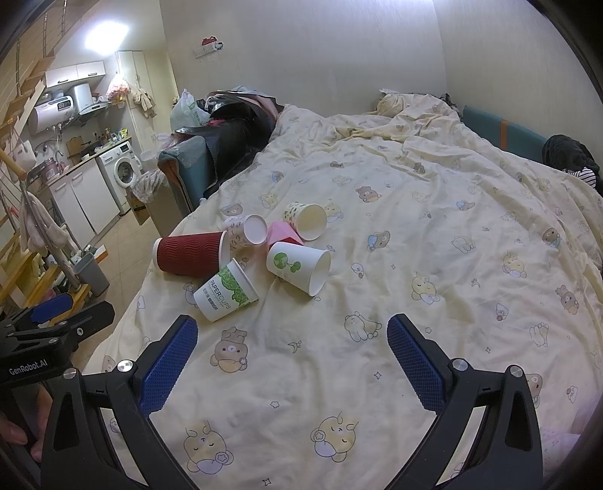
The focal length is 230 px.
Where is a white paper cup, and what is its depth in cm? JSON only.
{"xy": [304, 267], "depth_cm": 31.8}
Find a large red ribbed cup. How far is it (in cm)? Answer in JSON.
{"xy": [195, 256], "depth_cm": 34.8}
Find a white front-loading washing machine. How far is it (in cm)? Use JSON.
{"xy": [120, 167], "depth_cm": 211.6}
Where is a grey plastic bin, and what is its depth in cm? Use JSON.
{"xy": [95, 279], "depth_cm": 113.4}
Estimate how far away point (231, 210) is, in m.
0.516
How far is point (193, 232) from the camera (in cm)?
46.3
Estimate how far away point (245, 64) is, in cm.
123.8
